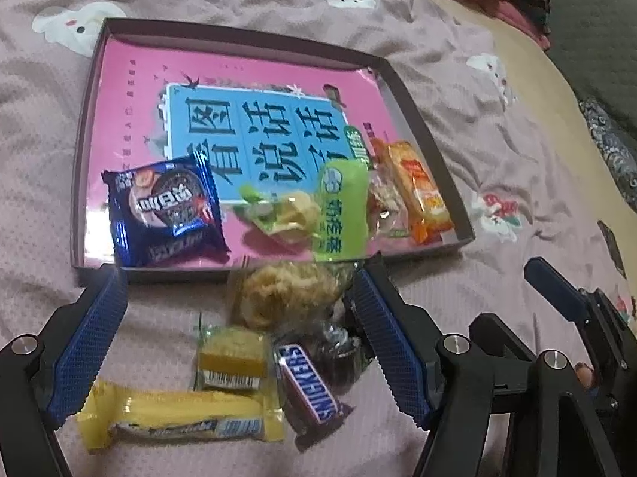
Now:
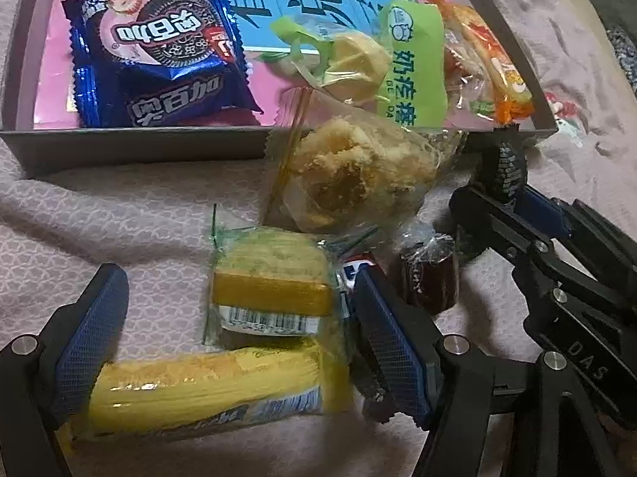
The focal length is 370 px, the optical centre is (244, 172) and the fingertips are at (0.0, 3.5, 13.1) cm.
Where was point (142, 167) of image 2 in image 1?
[155, 286]
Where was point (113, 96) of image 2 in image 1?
[138, 244]
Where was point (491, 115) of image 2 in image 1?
[406, 237]
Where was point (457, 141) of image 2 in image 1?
[352, 272]
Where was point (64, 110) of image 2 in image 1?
[106, 248]
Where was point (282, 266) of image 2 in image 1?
[238, 349]
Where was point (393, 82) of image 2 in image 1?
[325, 223]
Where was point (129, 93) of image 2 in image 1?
[148, 242]
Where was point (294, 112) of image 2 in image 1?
[245, 260]
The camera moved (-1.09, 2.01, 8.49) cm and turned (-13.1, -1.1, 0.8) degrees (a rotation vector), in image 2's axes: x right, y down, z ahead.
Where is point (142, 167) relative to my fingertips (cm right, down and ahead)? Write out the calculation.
Same point in image 1: (155, 286)
Lens distortion: too large to triangulate
Depth ≈ 12.2 cm
Right of the camera ≈ -3.5 cm
Down from the camera ≈ -0.1 cm
Offset = (right, down, depth) - fingertips = (-3.5, -0.1, 12.2) - (0.0, 3.5, 13.1) = (-3.5, -3.6, -0.9) cm
Between the fingers? no
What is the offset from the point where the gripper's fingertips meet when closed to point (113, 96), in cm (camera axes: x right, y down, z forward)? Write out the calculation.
Same point in image 1: (138, 244)
Lens distortion: too large to triangulate
Depth ≈ 11.4 cm
Right of the camera ≈ -4.3 cm
Down from the camera ≈ -2.5 cm
Offset = (right, down, depth) - fingertips = (-4.3, -2.5, 11.4) - (0.0, 3.5, 13.1) = (-4.3, -6.0, -1.7) cm
Between the fingers? no
